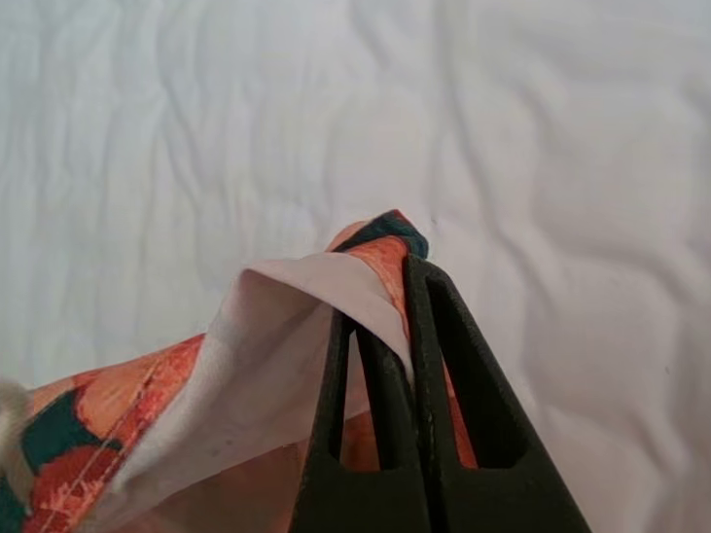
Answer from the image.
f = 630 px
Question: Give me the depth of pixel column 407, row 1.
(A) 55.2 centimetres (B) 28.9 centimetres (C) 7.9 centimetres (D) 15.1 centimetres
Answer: B

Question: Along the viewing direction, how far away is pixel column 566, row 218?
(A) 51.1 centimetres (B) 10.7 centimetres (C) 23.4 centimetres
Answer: C

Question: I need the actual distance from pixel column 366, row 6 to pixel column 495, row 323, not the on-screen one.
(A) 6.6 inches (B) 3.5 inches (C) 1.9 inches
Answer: A

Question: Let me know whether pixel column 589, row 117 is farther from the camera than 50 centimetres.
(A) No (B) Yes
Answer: A

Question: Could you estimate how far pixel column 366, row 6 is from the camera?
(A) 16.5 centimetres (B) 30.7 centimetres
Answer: B

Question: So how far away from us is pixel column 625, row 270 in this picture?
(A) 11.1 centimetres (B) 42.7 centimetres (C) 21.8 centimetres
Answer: C

